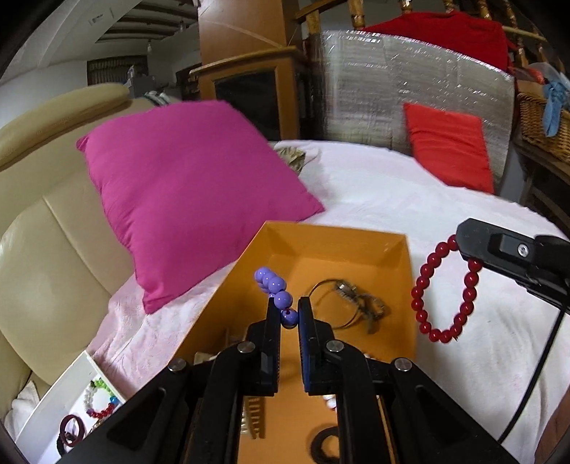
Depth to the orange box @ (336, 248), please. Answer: 30.8 cm
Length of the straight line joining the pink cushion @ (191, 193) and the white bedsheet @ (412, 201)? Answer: 48.6 cm
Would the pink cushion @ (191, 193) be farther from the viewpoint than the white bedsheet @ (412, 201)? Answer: no
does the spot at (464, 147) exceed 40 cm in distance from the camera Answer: yes
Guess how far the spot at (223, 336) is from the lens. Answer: 22.6 cm
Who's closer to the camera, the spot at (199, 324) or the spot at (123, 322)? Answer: the spot at (199, 324)
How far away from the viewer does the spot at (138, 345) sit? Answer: 22.4 cm
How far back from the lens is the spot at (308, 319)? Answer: 9.4 cm
